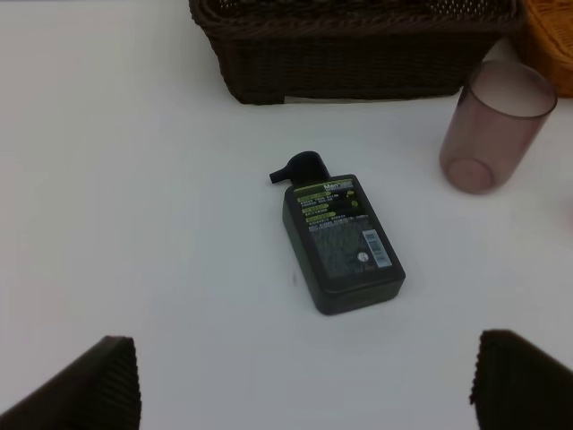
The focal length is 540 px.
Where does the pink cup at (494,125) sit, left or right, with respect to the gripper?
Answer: right
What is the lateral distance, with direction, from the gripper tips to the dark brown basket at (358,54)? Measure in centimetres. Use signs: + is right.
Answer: +5.9
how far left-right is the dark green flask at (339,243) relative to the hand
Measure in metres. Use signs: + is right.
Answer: +0.034
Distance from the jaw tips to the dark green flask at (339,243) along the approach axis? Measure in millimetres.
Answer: 253
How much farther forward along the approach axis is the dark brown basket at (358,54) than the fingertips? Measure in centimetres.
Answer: 39.9
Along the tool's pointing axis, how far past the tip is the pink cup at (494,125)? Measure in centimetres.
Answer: 30.3
